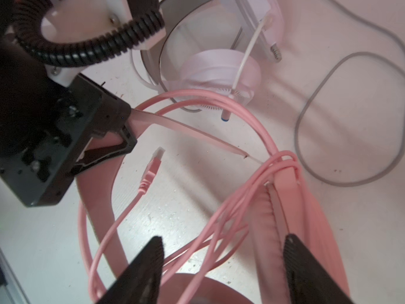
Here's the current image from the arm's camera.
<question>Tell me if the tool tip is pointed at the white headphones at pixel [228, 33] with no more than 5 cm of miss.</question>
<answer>No.</answer>
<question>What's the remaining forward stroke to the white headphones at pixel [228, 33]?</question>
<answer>29.0 cm.</answer>
